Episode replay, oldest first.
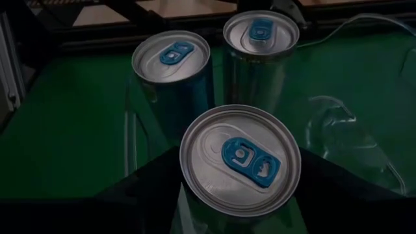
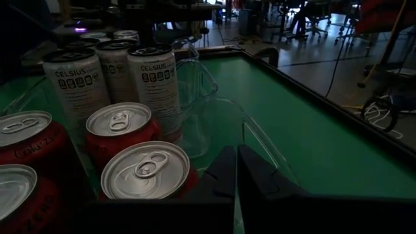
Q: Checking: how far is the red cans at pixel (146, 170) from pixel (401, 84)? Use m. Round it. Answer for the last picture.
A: About 3.50 m.
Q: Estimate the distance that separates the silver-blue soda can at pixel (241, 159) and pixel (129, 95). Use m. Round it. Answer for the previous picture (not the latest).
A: roughly 0.27 m
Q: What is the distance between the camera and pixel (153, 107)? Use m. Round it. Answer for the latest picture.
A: Depth: 0.26 m.
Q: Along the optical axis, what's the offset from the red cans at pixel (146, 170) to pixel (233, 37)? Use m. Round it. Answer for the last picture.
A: Close to 4.56 m.
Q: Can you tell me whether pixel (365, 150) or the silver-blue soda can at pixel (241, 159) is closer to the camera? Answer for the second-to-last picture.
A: The nearer one is the silver-blue soda can at pixel (241, 159).
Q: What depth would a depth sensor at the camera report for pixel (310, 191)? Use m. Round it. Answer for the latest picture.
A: 0.27 m from the camera.
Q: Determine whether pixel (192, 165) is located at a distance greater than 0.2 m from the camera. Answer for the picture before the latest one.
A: Nope
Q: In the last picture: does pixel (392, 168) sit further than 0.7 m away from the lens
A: Nope
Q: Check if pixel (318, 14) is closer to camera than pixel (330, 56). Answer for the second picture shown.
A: Nope
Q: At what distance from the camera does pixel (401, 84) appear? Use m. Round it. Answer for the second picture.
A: About 2.61 m.
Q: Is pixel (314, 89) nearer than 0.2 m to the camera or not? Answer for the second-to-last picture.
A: Nope
